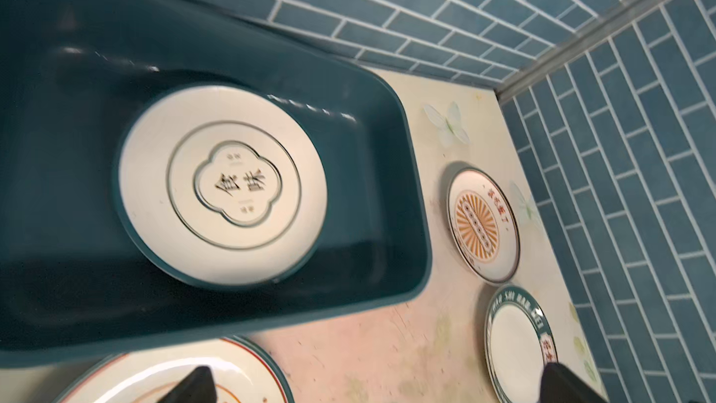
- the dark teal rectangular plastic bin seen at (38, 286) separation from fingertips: 10 inches
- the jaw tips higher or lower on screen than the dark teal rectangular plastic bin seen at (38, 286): lower
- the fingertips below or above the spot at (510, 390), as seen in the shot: above
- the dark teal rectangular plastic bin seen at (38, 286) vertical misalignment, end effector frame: down by 3 inches
